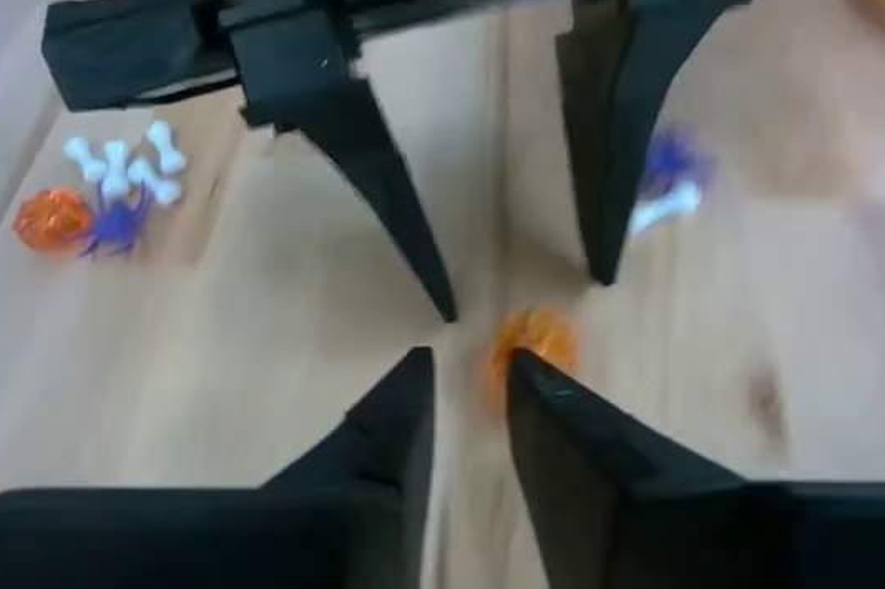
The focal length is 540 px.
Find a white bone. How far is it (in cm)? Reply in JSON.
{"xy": [173, 160], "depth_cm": 20.2}
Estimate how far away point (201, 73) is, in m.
0.110
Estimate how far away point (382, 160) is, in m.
0.129
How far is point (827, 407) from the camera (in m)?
0.138
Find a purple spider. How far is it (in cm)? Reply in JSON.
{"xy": [118, 218], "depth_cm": 19.3}
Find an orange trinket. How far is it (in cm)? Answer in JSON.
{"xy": [55, 216], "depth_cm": 19.0}
